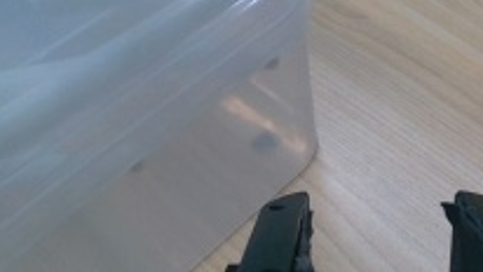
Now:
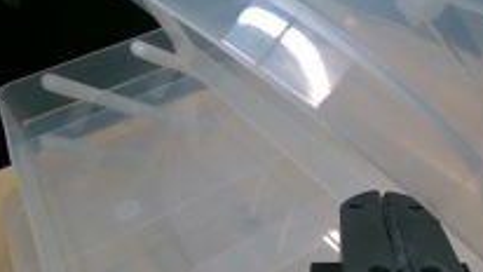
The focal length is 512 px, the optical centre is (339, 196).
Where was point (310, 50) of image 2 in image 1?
out of view
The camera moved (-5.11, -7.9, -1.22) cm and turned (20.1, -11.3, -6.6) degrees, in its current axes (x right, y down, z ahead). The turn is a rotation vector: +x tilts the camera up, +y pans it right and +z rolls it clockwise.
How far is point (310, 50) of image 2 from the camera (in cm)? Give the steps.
In image 1: out of view, so can't triangulate
Estimated depth: about 9.1 cm
